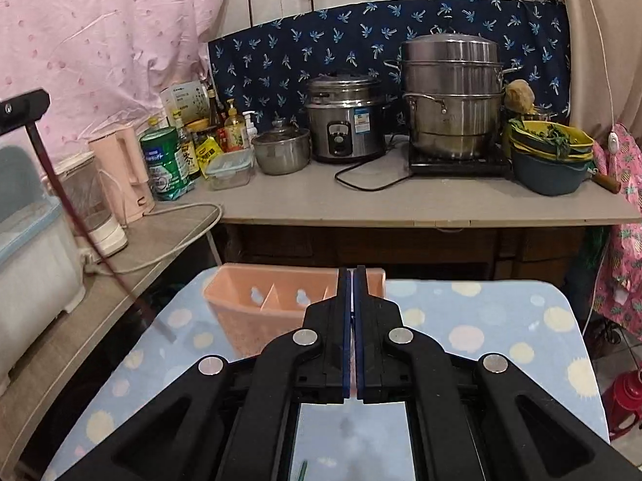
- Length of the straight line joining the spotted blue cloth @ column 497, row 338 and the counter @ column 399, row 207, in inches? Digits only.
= 14.4
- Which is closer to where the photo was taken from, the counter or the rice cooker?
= counter
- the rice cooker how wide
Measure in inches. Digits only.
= 9.0
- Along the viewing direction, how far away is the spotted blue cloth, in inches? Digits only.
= 13.6
